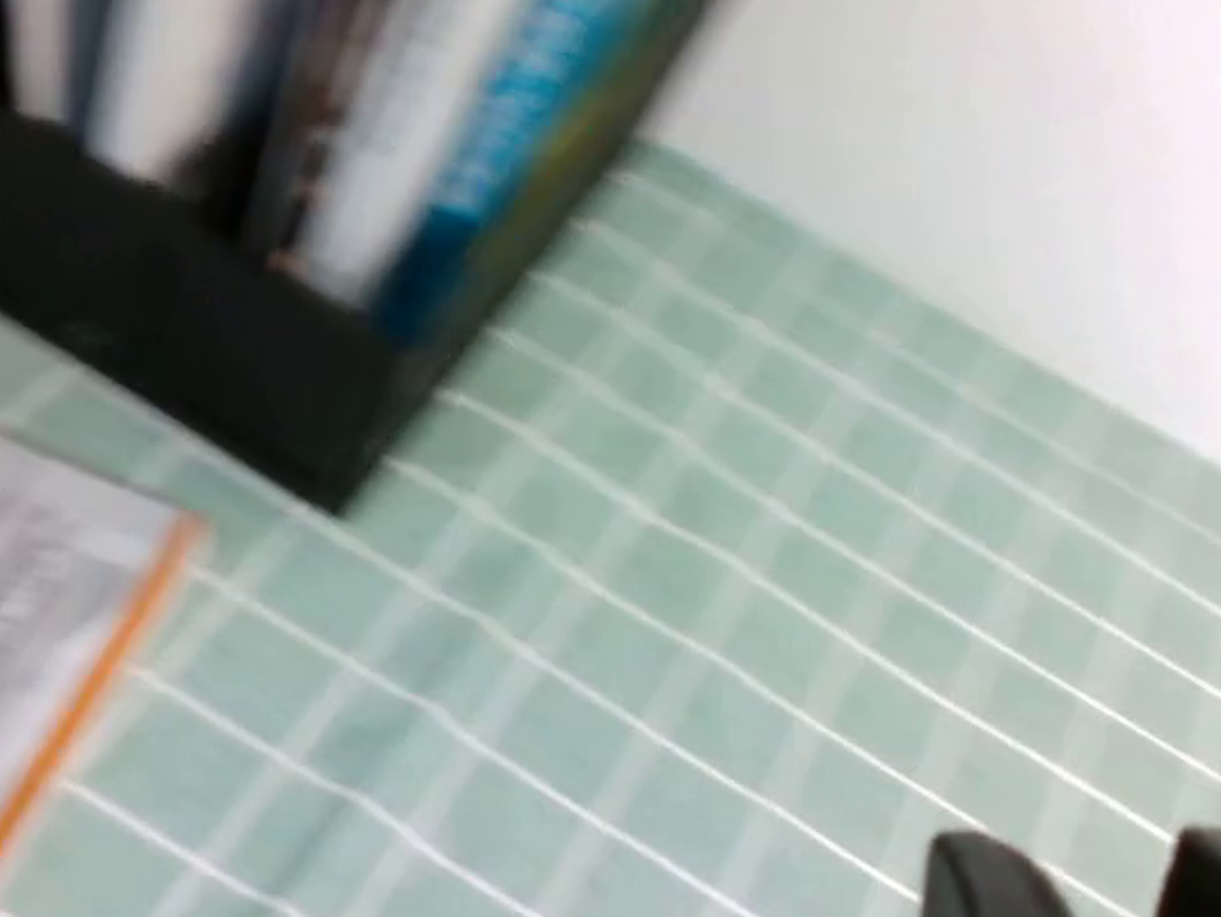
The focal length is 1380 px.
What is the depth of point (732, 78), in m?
0.58
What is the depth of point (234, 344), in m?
0.41
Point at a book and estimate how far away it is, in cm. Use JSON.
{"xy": [447, 30], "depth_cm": 36.1}
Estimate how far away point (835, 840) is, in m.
0.44
